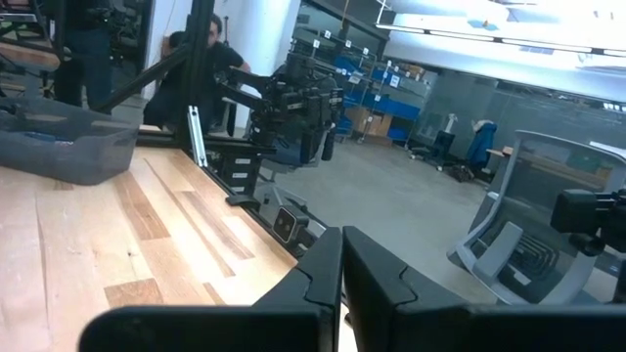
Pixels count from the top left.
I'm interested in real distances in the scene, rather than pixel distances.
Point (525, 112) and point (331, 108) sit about 4188 mm from each other.
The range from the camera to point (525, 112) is 3993 mm.
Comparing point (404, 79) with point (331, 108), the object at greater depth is point (404, 79).
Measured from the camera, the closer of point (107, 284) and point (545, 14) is point (107, 284).
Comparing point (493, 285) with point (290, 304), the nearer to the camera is point (290, 304).
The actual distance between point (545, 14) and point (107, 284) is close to 4873 mm.
